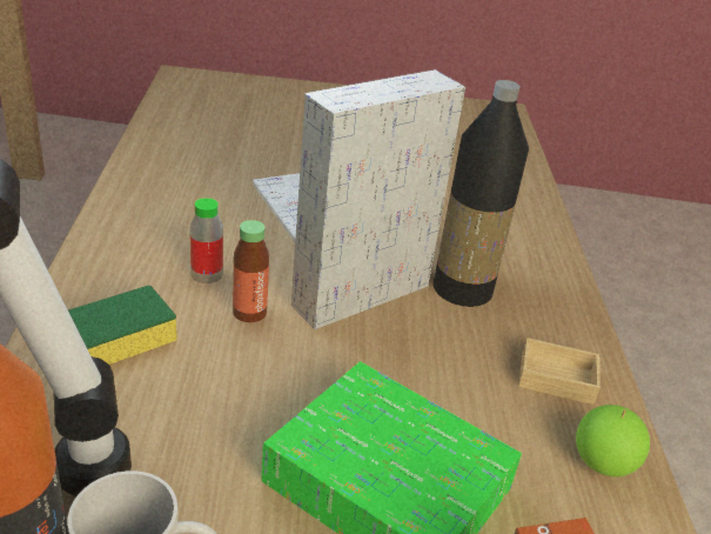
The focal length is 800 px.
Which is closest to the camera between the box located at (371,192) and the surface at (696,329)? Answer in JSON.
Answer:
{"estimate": "box located at (371,192)"}
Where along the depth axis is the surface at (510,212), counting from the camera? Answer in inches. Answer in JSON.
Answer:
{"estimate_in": 41.1}
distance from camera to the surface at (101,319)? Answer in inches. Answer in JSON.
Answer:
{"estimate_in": 37.7}
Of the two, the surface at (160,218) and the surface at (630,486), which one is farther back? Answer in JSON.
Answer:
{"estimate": "surface at (160,218)"}
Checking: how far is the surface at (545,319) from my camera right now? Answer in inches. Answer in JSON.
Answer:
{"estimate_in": 43.6}
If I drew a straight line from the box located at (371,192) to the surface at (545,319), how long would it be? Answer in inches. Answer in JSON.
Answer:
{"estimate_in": 12.9}
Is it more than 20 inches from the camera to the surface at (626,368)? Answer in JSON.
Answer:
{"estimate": true}
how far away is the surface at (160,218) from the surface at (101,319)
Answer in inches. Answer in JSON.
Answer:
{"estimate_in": 11.6}
